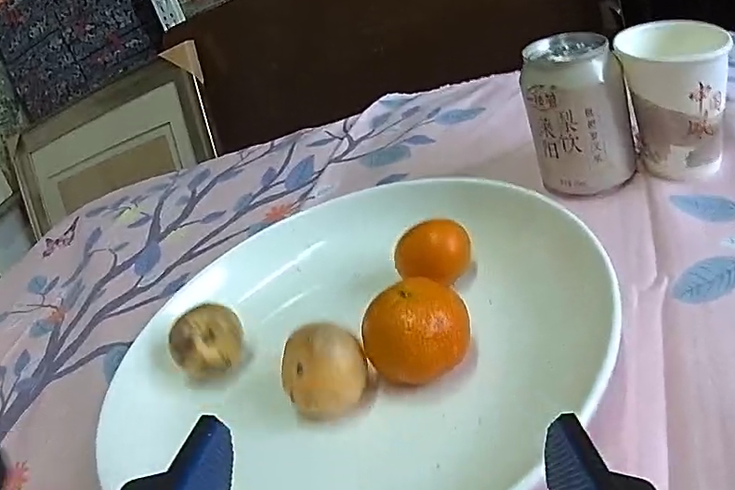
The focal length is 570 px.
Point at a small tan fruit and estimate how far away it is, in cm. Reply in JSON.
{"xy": [322, 372], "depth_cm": 24.7}
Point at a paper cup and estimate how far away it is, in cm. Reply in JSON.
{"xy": [674, 65], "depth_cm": 26.6}
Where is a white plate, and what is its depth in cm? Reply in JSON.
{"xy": [374, 489], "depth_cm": 21.6}
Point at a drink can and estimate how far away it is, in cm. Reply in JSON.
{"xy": [575, 99], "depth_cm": 30.2}
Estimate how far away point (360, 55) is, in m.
1.076
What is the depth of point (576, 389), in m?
0.200
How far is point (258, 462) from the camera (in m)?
0.246
